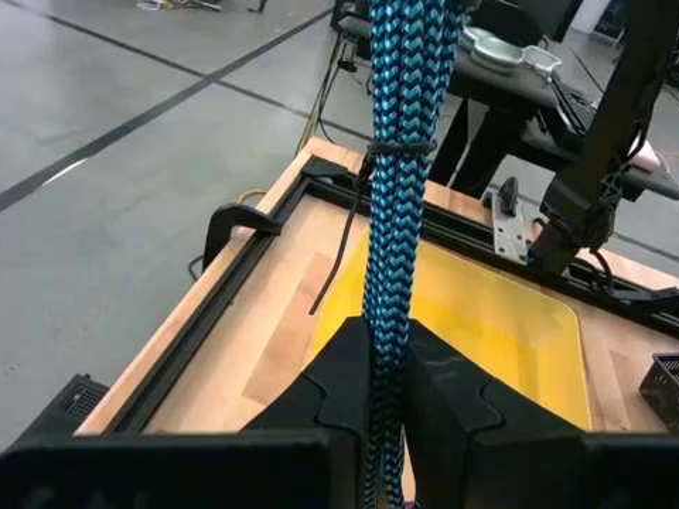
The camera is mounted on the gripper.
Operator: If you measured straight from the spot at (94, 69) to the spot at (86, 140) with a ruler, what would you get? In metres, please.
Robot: Roughly 0.817 metres.
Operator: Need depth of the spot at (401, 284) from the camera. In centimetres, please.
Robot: Maybe 9.2 centimetres.
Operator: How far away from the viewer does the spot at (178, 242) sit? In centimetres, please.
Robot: It's 179.1 centimetres away.
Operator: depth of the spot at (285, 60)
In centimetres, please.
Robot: Maybe 360.4 centimetres.
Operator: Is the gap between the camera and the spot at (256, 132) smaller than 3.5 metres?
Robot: Yep.
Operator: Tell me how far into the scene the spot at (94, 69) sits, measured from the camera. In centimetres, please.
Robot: Approximately 269.2 centimetres.
